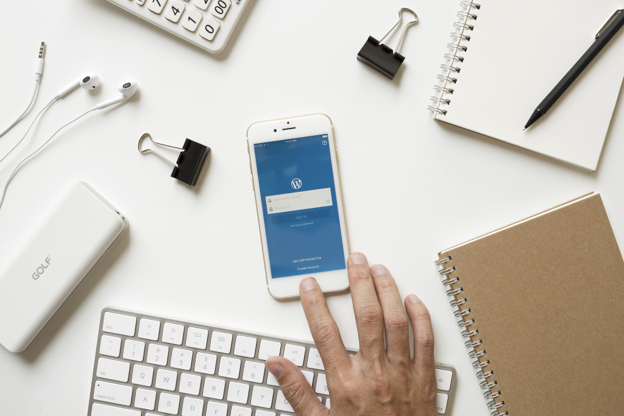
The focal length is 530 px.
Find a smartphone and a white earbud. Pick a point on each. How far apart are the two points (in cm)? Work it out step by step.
Smartphone: pixel (298, 204), depth ≈ 40.8 cm
White earbud: pixel (125, 95), depth ≈ 40.5 cm
Difference across the image ≈ 15.7 cm
Depth difference = 40.8 - 40.5 = 0.3 cm
Total distance = √(difference across the image² + depth difference²) = √(15.7² + 0.3²) = 15.7 cm
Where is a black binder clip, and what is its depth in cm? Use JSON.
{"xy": [384, 52], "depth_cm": 40.0}
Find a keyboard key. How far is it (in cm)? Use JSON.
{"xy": [113, 393], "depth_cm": 40.8}
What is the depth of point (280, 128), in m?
0.41
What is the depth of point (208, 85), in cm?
40.9
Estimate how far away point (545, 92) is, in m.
0.40
